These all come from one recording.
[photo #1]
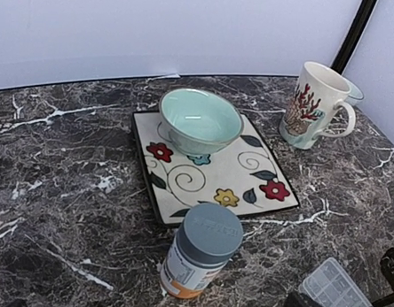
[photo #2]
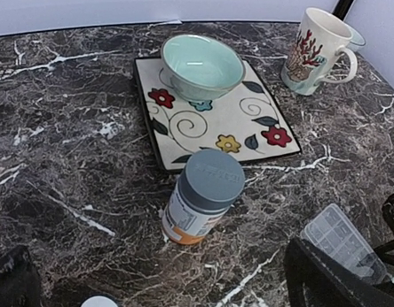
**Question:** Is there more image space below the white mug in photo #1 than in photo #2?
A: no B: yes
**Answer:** A

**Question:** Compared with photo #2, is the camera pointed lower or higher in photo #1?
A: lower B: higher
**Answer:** B

